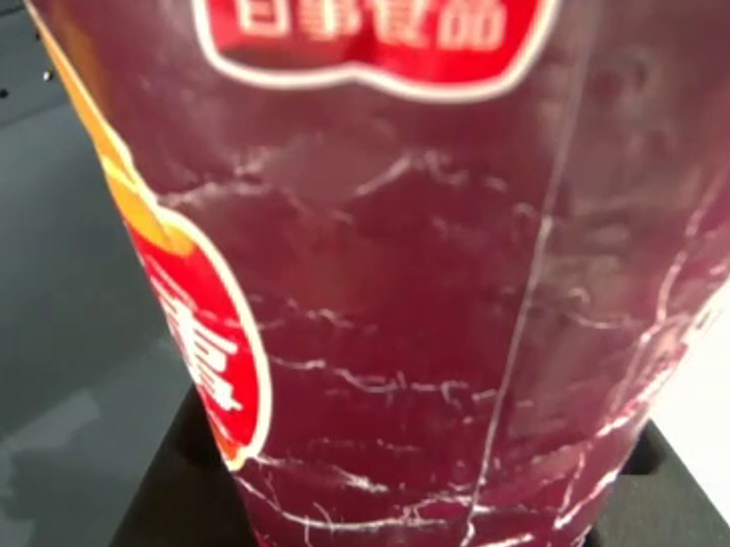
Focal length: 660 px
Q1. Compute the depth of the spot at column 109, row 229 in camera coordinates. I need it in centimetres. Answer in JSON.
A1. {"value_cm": 30.8}

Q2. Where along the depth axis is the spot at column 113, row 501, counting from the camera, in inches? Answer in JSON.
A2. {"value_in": 9.1}

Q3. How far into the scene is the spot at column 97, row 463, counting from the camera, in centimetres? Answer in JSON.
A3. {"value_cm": 23.8}

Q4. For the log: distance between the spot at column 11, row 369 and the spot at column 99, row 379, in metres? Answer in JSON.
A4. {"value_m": 0.034}

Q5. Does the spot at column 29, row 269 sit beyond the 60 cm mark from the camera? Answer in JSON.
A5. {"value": false}

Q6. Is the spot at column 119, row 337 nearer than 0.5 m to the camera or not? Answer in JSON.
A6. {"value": true}

